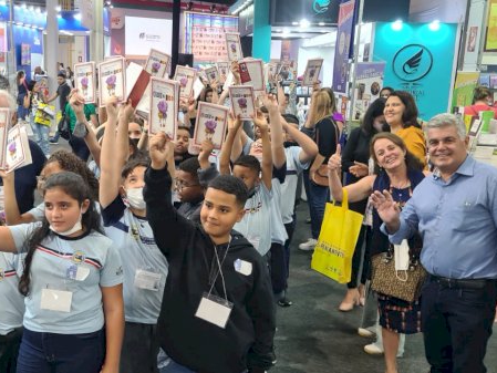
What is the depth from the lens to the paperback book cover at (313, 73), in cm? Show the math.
Opposite edges: (315, 58), (310, 85)
True span across the line of sight ≈ 29.3 cm
Span in the image = √((315 − 310)² + (85 − 58)²) = 27 px
Focal length ≈ 590 px
Distance from the camera = focal length × true span / span in the image = 590 × 29.3 / 27 = 640.3 cm
